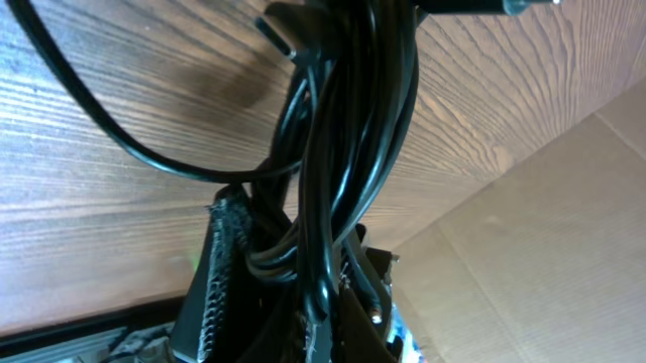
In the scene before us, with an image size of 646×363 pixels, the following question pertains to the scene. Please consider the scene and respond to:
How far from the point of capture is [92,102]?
137 mm

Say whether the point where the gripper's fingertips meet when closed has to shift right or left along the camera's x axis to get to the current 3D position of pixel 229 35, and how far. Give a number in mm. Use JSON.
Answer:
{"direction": "left", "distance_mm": 42}

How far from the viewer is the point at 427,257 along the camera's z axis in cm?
80.9

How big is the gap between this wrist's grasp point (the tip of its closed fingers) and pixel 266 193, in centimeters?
6.3

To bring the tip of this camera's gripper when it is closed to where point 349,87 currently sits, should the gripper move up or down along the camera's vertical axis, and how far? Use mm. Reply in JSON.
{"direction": "up", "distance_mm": 60}

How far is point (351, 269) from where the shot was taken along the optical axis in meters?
0.131

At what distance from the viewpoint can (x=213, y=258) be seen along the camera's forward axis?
13.1 cm

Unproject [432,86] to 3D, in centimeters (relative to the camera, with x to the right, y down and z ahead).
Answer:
(8.8, -7.8, 26.6)

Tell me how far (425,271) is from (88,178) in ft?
2.527

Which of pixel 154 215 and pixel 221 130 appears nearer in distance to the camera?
pixel 221 130

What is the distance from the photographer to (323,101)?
0.308 feet

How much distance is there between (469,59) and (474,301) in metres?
0.643

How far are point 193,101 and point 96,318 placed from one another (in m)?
0.300

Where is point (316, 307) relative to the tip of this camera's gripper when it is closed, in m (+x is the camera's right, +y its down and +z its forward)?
(-0.001, -0.001, -0.009)

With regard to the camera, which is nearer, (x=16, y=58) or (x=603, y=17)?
(x=16, y=58)

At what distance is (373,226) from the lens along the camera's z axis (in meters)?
0.561

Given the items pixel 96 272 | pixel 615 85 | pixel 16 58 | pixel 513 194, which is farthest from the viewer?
pixel 513 194

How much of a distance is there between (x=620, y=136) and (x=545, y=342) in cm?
42.4

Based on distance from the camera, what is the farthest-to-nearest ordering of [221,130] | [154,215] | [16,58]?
1. [154,215]
2. [221,130]
3. [16,58]

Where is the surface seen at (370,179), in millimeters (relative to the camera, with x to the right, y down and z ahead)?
(13, -1, 93)

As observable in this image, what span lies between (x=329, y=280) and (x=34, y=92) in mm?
138

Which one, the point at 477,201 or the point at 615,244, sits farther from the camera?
the point at 477,201

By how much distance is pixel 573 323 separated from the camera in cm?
62.6

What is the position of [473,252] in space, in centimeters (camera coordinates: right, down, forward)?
(34.2, 16.1, 74.6)

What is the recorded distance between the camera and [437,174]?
48.2 cm

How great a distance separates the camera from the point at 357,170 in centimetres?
9.4
